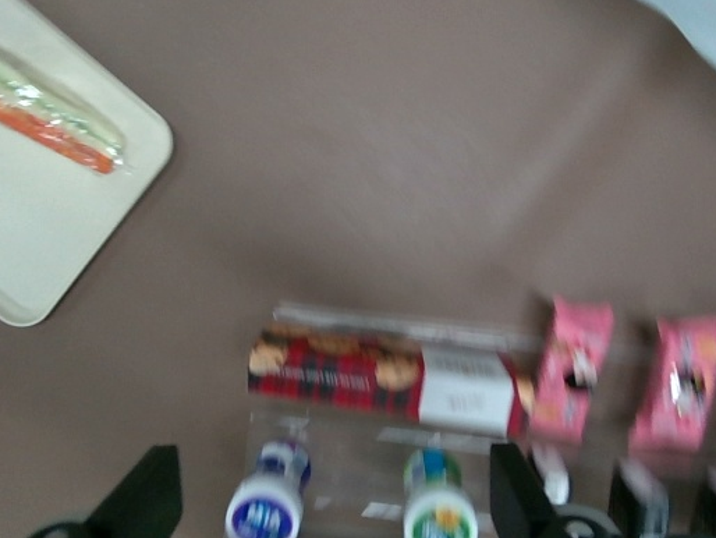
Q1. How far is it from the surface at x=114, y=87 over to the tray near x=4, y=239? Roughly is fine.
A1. 19 cm

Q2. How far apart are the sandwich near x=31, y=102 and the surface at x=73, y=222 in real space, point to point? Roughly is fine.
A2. 12 cm

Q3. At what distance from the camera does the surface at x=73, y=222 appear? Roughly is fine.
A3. 55 cm

